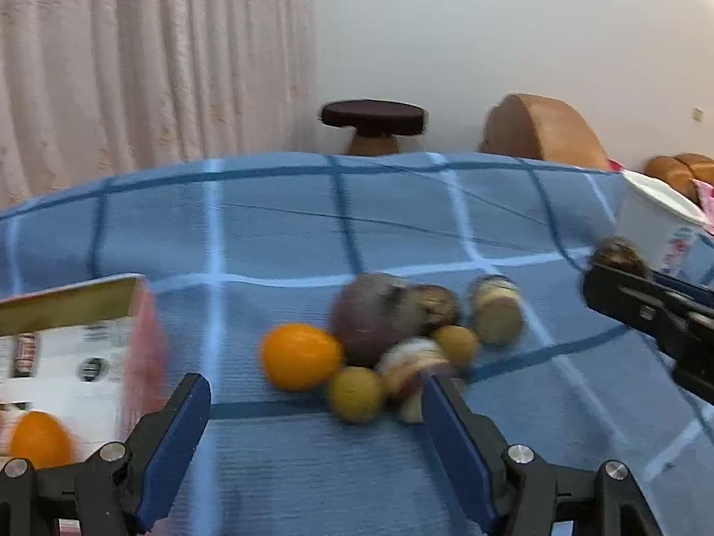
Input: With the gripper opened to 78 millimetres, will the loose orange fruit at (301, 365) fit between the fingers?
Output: Yes
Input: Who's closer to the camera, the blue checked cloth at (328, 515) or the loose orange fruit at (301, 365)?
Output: blue checked cloth
